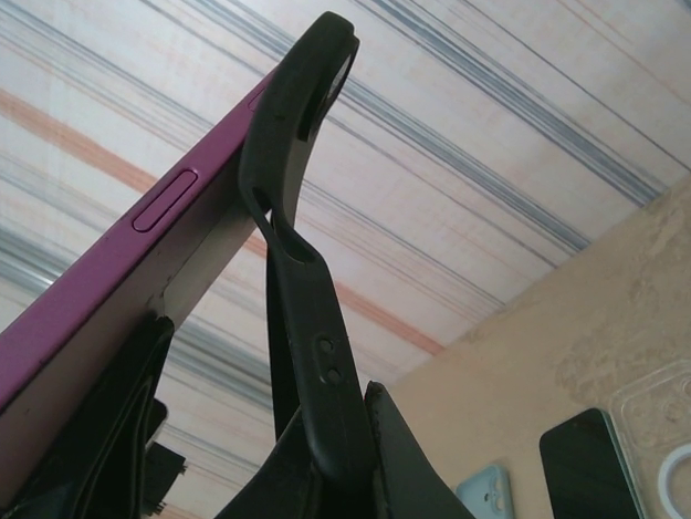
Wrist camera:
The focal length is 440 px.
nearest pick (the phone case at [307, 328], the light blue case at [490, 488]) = the phone case
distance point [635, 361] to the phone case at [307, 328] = 389mm
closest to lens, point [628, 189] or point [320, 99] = point [320, 99]
